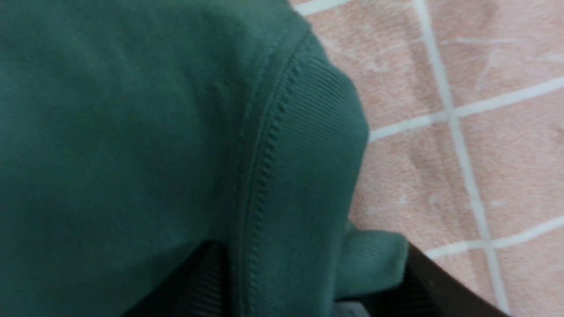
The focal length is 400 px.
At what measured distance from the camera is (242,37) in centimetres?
9.9

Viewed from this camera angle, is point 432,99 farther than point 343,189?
Yes

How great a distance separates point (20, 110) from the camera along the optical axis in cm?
10.3

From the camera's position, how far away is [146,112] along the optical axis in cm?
10.6

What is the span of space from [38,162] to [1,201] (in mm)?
13

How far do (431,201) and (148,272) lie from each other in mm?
87

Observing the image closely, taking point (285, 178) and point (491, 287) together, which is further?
point (491, 287)

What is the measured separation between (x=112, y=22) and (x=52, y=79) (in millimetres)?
21

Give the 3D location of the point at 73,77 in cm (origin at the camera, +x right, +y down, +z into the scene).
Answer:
(-5.6, -2.3, 10.4)

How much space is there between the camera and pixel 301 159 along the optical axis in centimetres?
9.1

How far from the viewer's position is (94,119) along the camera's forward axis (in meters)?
0.107

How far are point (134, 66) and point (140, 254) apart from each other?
51 mm

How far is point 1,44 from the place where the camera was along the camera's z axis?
0.102 metres

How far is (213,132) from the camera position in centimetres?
10.5

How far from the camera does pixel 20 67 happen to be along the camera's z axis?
0.337 ft

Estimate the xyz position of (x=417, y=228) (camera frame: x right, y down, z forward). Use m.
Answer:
(0.040, 0.020, 0.127)

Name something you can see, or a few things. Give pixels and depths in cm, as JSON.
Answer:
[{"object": "ribbed cuff", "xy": [308, 153], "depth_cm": 9.1}]
